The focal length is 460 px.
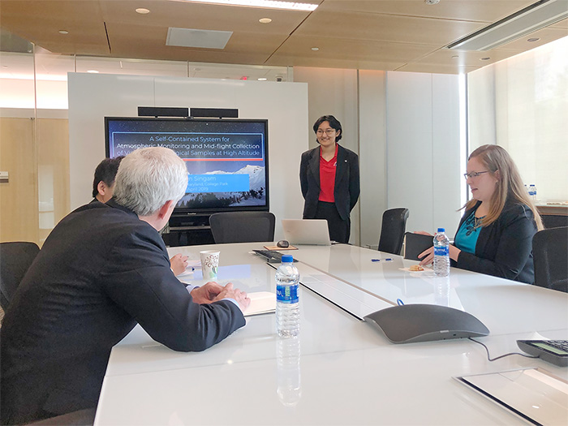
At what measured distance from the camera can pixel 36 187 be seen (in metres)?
5.33

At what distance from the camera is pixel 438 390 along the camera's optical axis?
2.69 ft

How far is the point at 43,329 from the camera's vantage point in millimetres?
1138

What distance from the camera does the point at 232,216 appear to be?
11.9ft

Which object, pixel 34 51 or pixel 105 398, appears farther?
pixel 34 51

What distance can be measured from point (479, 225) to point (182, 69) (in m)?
4.56

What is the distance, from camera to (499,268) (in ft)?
6.56

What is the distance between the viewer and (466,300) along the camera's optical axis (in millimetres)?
1482

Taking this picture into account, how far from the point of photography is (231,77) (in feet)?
19.1

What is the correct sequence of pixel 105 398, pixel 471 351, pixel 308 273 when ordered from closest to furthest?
1. pixel 105 398
2. pixel 471 351
3. pixel 308 273

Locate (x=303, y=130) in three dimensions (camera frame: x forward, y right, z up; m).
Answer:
(5.82, 0.24, 1.06)

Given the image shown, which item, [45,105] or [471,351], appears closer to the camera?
[471,351]

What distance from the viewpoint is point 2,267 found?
1.73m

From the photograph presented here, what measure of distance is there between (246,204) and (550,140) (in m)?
3.91

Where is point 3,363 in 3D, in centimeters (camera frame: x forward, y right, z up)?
(117, -72, -38)

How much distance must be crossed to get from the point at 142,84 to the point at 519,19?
408 centimetres

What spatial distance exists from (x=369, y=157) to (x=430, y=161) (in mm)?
1044

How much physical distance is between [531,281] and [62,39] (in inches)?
195

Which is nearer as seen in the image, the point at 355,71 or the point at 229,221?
the point at 229,221

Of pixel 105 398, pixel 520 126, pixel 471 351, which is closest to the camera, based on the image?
pixel 105 398

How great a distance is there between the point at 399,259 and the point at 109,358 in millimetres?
1685

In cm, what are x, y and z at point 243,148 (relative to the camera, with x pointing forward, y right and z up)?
(549, -48, 78)

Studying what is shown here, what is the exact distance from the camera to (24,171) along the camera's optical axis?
5.26m
